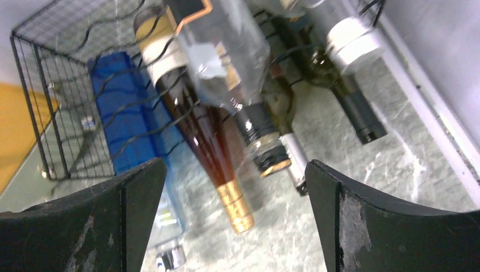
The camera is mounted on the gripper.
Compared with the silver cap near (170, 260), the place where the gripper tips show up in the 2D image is higher.
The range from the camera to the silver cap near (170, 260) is 30 centimeters.
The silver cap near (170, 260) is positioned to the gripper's left.
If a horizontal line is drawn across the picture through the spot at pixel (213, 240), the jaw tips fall above it.
